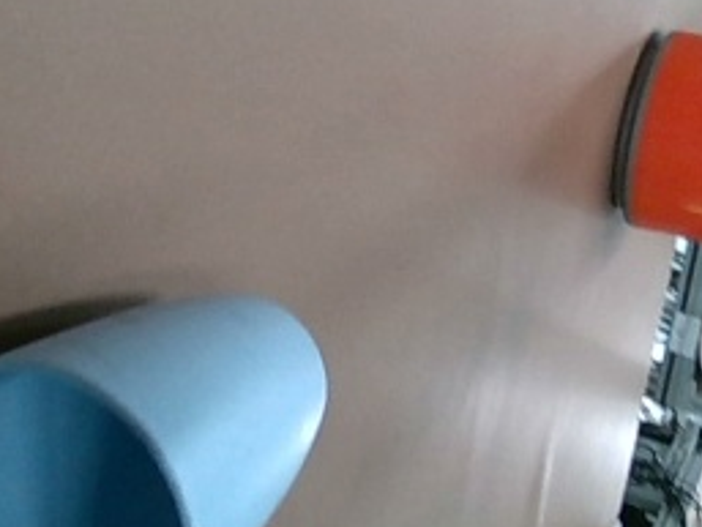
**Question:** Distance of the surface at (x=9, y=23) from the lens? Tell me briefly.
**Answer:** 24.6 centimetres.

**Question:** Which of the surface at (x=632, y=342) and the surface at (x=678, y=228) is at the greater distance from the camera? Tell me briefly.
**Answer:** The surface at (x=632, y=342) is further.

**Question:** At what distance from the camera does the surface at (x=304, y=187) appear? Tell me briefly.
**Answer:** The depth is 40.0 centimetres.

**Question:** What's the distance to the surface at (x=222, y=255) from the camera position? Tell me briefly.
**Answer:** Approximately 35.7 centimetres.

**Question:** How much distance separates the camera from the surface at (x=498, y=137)? Tell me briefly.
**Answer:** 59.7 centimetres from the camera.

**Question:** Checking: how far is the surface at (x=233, y=39) from my camera right now? Tell me briefly.
**Answer:** 33.2 centimetres, roughly.

**Question:** The surface at (x=632, y=342) is how far from the surface at (x=233, y=39)? Tell me briefly.
**Answer:** Straight line: 97.9 centimetres.

